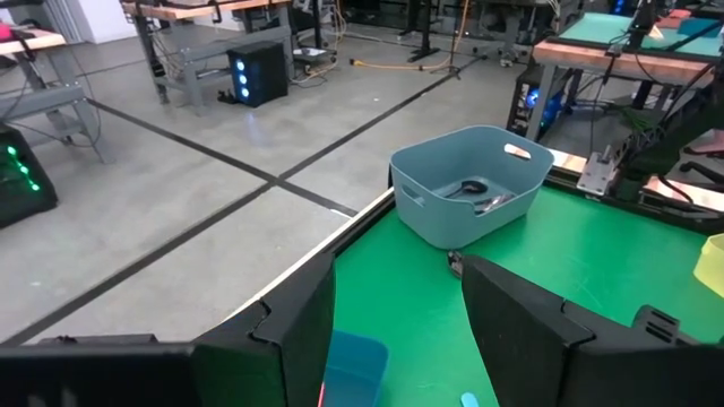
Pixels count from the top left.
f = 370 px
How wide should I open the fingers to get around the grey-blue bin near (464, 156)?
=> In reality, the grey-blue bin near (464, 156) is 0.292 m wide.
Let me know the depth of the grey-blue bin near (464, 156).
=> Seen from the camera, the grey-blue bin near (464, 156) lies at a depth of 0.751 m.
